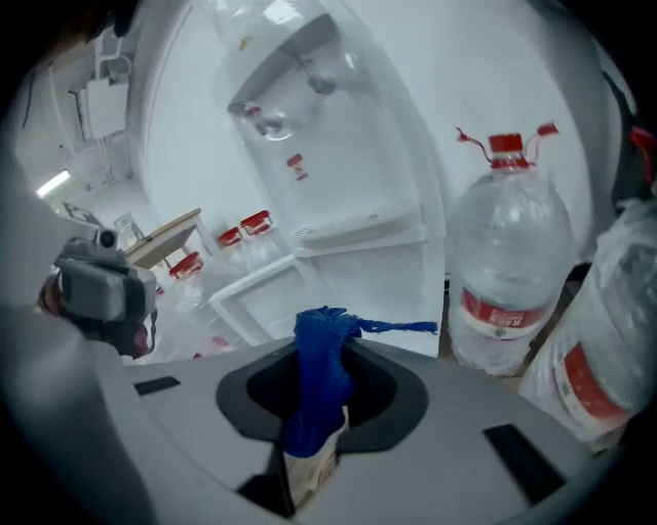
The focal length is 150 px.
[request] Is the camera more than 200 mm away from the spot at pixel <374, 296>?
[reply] Yes
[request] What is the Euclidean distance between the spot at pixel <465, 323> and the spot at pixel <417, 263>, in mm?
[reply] 246 mm
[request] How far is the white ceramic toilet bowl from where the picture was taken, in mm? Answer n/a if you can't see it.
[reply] n/a
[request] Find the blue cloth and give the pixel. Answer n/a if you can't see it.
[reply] <320, 374>
